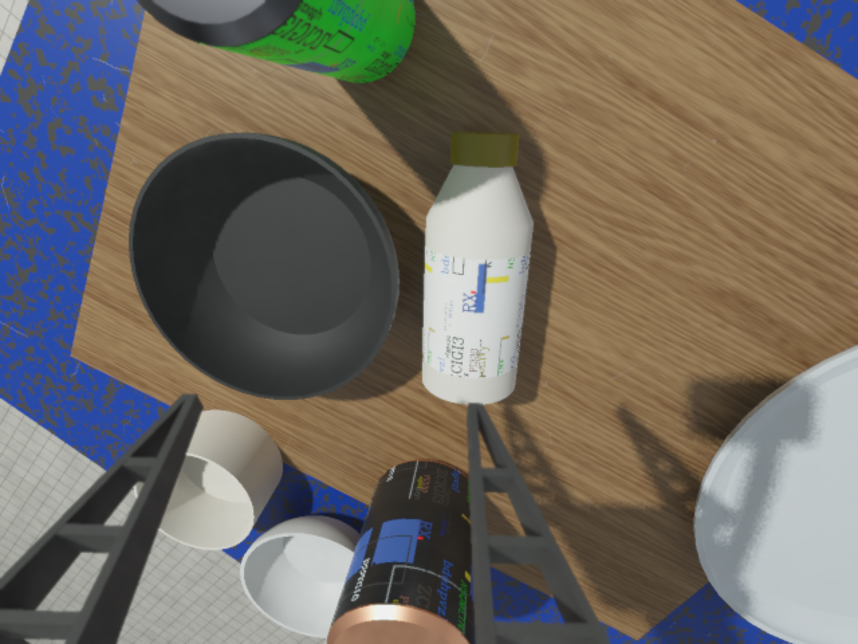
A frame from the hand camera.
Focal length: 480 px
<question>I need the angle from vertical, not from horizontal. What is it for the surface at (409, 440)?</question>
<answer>About 90 degrees.</answer>
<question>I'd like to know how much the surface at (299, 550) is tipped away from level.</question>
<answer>About 0 degrees.</answer>
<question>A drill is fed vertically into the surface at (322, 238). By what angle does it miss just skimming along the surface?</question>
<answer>About 90 degrees.</answer>
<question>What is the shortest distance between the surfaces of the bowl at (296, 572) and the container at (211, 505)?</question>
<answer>About 1.0cm.</answer>
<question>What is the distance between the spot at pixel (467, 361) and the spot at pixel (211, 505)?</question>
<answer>About 23.6cm.</answer>
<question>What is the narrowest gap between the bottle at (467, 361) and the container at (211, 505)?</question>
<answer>About 12.9cm.</answer>
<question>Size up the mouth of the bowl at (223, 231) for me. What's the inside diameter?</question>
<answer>About 13.0cm.</answer>
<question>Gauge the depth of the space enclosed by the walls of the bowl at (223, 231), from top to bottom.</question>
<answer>About 3.8cm.</answer>
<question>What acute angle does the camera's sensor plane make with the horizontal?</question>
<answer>About 24 degrees.</answer>
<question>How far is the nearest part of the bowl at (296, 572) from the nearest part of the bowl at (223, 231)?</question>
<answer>About 10.5cm.</answer>
